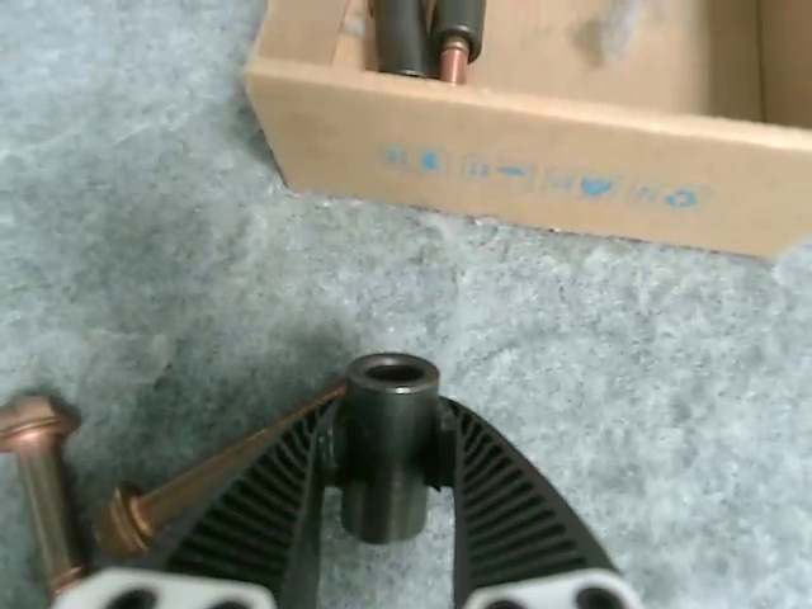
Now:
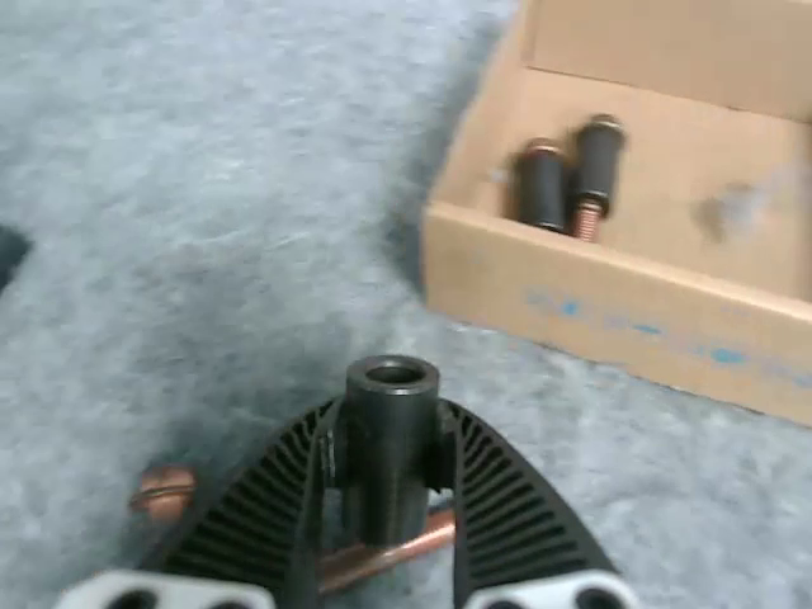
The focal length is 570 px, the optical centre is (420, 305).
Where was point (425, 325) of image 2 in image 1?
[288, 205]
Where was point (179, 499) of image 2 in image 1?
[43, 433]
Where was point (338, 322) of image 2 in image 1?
[195, 218]
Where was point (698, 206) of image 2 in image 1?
[575, 28]
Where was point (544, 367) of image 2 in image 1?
[420, 230]
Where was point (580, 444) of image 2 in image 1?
[462, 303]
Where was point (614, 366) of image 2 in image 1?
[492, 217]
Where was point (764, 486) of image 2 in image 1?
[644, 313]
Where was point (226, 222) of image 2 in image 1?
[54, 125]
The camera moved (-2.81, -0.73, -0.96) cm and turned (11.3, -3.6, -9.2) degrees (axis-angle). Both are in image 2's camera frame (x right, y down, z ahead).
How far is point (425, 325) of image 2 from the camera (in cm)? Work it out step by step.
Match in image 1: (288, 205)
Lens distortion: small
With the camera's turn undone = (288, 205) rotated by (-11.3, 3.6, 9.2) degrees = (335, 302)
Shift in x = 335 − 425 = -90 px
Pixels from centre = 335 − 420 = -85 px
Depth = (focal length × move right − pixels from centre × move ahead) / shift = (570 × (-2.81) − (-85) × (-0.96)) / (-90) = (-1601.7 − 81.6) / (-90) = -1683.3 / (-90) = 18.7 cm
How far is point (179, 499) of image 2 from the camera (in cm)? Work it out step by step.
Match in image 1: (43, 433)
Lens distortion: small
With the camera's turn undone = (43, 433) rotated by (-11.3, 3.6, 9.2) degrees = (49, 488)
Shift in x = 49 − 179 = -130 px
Pixels from centre = 49 − 420 = -371 px
Depth = (focal length × move right − pixels from centre × move ahead) / shift = (570 × (-2.81) − (-371) × (-0.96)) / (-130) = (-1601.7 − 356.16) / (-130) = -1957.86 / (-130) = 15.1 cm
